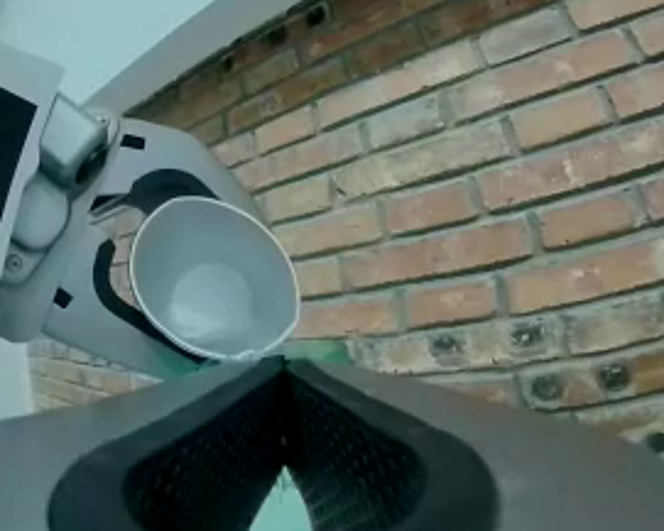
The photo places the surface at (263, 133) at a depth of 56.4cm.
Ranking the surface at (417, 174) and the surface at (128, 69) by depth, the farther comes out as the surface at (128, 69).
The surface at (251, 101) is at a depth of 57.3cm.
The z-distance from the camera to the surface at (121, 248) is 75.8cm.
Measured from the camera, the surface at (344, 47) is 49.3cm away.
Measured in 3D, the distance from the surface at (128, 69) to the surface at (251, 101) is 23.8cm.
